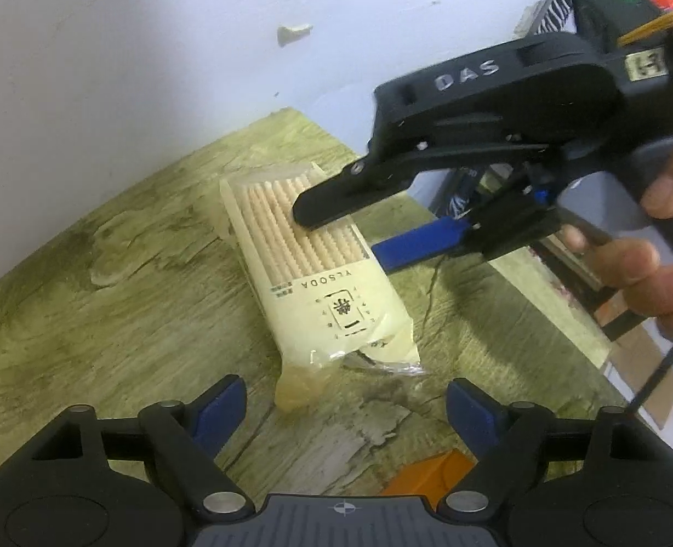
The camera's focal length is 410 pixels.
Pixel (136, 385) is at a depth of 7.1 in.
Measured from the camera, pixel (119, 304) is 7.8 in away.
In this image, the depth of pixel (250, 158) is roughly 10.6 in.
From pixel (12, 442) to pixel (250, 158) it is 9.1 in.
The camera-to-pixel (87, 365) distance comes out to 7.0 in.
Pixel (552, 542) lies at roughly 1.7 in from the camera.
